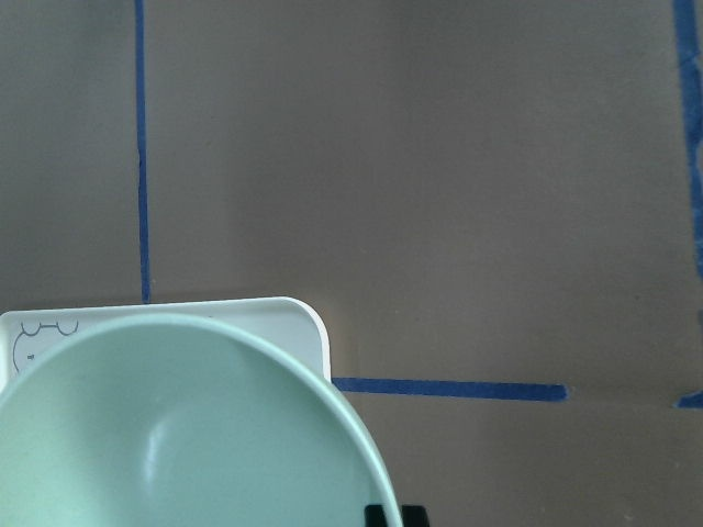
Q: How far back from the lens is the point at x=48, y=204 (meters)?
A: 0.495 meters.
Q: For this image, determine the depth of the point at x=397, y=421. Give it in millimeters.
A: It's 332 millimeters away.
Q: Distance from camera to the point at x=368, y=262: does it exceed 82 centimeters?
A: No
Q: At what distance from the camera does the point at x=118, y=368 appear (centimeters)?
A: 18.3 centimeters or so.
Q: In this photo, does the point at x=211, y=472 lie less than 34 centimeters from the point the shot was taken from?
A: Yes
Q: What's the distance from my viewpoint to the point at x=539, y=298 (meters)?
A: Roughly 0.297 meters from the viewpoint.
